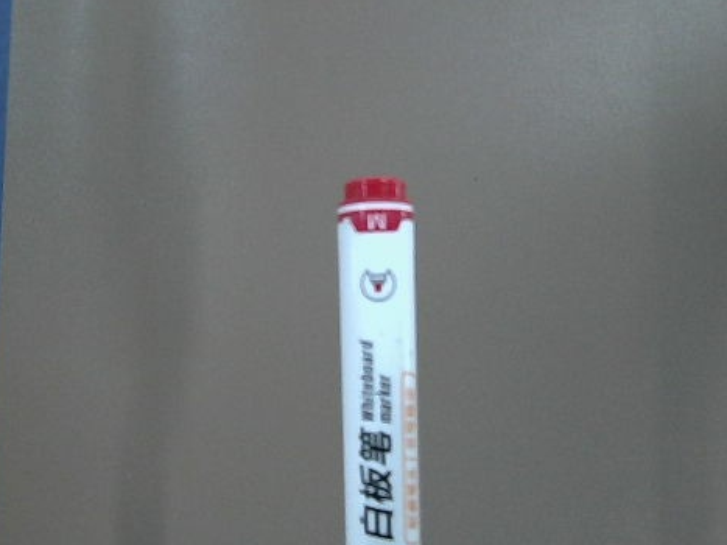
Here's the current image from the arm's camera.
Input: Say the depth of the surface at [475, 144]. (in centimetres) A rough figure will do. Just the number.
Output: 29
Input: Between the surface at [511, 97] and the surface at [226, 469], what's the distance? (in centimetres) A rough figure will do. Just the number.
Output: 19
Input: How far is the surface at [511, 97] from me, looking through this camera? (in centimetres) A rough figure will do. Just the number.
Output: 30
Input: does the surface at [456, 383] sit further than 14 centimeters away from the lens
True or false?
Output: true
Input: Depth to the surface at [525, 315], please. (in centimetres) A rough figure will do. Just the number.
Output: 29
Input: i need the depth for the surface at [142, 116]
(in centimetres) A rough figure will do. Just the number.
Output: 28
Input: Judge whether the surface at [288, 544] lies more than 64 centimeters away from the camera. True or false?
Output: false
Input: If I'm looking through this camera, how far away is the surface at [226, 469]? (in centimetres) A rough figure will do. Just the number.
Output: 27
